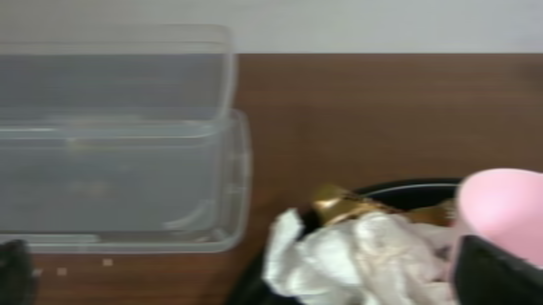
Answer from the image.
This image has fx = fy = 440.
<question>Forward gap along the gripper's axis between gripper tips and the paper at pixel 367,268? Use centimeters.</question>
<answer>11.6 cm</answer>
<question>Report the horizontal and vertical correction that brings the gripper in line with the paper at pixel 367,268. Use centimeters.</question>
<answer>7.0 cm right, then 12.3 cm down</answer>
